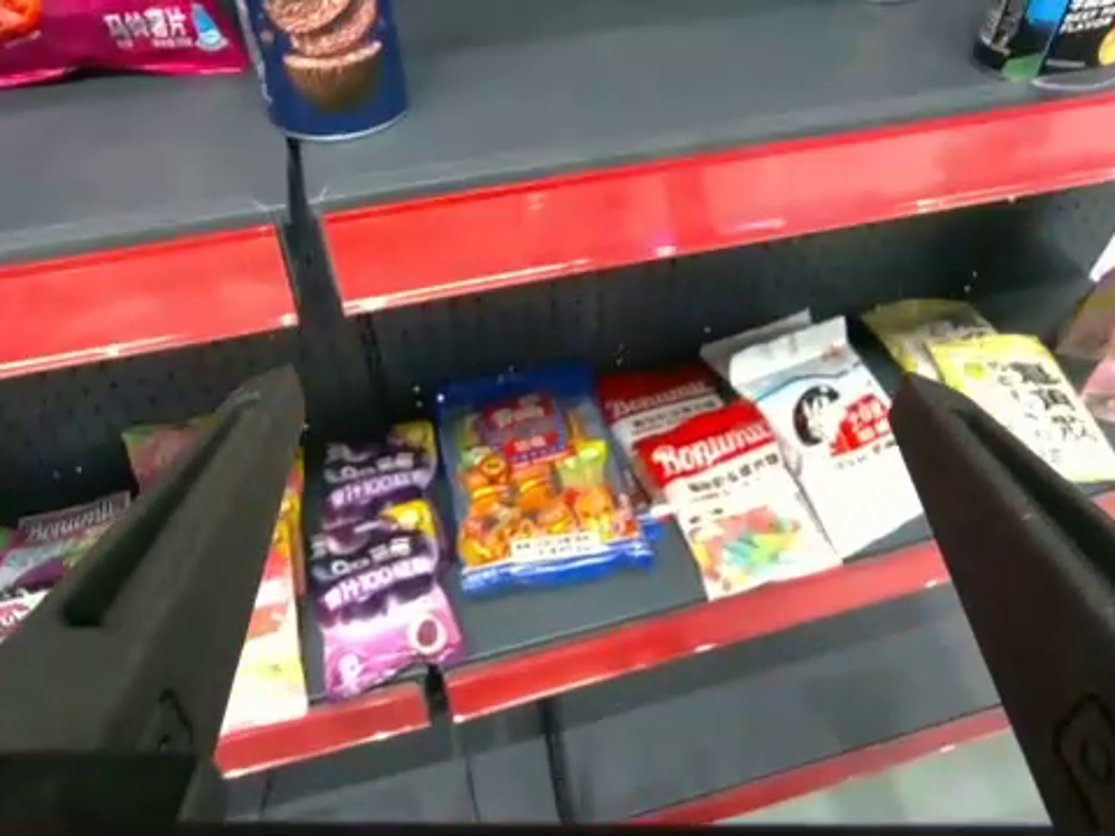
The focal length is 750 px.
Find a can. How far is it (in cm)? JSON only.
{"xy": [321, 42], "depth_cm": 30.0}
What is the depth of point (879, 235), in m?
0.80
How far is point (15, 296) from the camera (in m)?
0.27
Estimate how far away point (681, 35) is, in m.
0.41
